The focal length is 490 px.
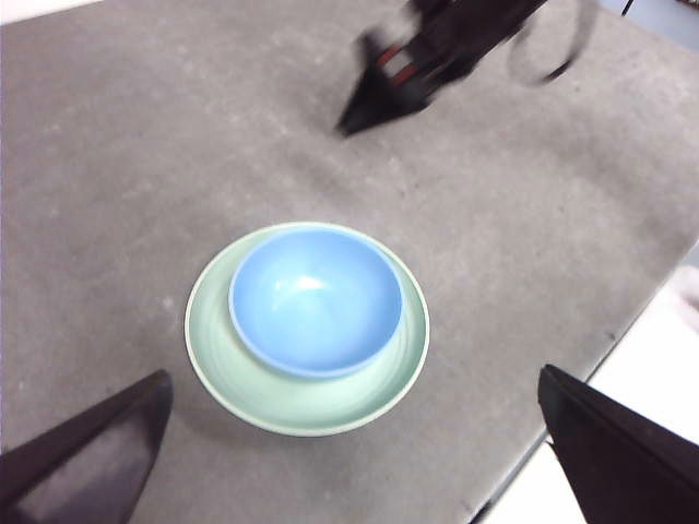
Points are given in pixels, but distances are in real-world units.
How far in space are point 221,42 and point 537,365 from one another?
56.3 centimetres

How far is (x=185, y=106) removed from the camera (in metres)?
0.581

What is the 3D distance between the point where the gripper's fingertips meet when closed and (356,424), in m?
0.261

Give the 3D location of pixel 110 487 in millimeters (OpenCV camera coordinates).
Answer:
(-48, 44, 97)

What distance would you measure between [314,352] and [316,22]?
53.3 cm

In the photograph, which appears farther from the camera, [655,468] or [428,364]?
[428,364]

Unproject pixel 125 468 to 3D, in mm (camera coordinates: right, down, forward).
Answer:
(-47, 42, 102)

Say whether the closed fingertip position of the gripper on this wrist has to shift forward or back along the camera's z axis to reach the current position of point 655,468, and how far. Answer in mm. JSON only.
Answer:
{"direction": "back", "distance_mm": 43}

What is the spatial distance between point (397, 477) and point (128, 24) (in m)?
0.652

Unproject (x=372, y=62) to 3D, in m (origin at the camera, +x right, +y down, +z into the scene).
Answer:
(0.014, -0.180, 0.447)

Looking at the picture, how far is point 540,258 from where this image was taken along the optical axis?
516mm

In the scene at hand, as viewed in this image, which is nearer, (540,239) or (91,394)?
(91,394)

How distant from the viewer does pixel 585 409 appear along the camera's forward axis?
9.8 centimetres

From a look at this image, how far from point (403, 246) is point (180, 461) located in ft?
0.903

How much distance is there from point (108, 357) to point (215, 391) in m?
0.097

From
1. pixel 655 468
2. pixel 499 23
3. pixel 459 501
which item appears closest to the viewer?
pixel 655 468

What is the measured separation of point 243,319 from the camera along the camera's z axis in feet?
1.316

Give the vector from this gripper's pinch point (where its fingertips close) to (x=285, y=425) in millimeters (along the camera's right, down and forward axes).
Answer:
(-54, 90, 242)

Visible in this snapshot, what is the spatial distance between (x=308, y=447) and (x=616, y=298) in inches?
13.22

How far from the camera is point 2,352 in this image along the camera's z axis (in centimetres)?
38.4

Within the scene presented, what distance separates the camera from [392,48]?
43.7 centimetres

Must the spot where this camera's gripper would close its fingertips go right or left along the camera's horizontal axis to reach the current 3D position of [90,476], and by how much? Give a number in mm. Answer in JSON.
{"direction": "left", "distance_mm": 50}

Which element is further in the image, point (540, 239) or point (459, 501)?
point (540, 239)

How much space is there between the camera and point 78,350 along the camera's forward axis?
393mm

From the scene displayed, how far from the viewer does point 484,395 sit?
418 mm

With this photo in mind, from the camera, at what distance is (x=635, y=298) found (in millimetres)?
500

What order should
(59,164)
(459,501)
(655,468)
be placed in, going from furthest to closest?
(59,164)
(459,501)
(655,468)
